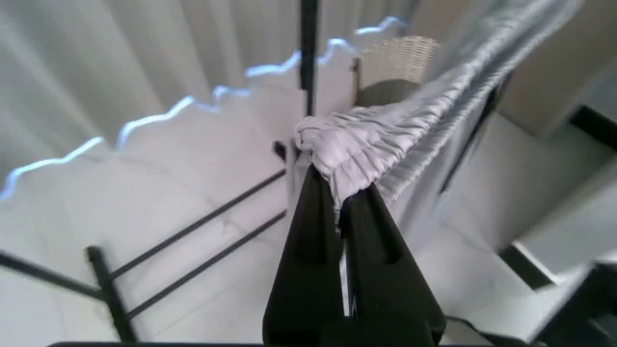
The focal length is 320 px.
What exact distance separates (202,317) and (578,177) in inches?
56.74

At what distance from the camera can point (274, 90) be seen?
1.439 meters

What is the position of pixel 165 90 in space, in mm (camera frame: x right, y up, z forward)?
(-573, 343, 1251)

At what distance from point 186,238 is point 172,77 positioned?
0.652 m

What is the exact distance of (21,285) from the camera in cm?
93.5

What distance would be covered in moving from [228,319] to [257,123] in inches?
30.00

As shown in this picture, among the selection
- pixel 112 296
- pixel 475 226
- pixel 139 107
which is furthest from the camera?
pixel 139 107

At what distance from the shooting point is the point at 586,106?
4.189 ft

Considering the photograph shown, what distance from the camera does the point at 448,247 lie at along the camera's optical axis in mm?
1032

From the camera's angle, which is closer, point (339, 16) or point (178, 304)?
point (178, 304)

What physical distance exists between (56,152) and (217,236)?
72.2 cm

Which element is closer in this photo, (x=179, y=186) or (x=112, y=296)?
(x=112, y=296)

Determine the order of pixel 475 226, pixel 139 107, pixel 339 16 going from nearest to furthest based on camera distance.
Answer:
1. pixel 475 226
2. pixel 139 107
3. pixel 339 16

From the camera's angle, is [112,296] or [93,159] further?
[93,159]

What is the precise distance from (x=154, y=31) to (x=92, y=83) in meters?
0.282

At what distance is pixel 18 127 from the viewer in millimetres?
1033

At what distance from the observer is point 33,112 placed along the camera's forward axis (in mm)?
1022

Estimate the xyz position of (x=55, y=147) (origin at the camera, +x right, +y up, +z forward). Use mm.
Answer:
(-942, 101, 1149)

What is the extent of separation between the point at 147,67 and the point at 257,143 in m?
0.488

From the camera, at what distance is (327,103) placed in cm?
139.5

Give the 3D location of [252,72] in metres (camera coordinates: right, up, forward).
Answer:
(-0.257, 0.477, 1.452)

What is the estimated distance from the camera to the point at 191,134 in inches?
50.39

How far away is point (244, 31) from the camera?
1.259 meters
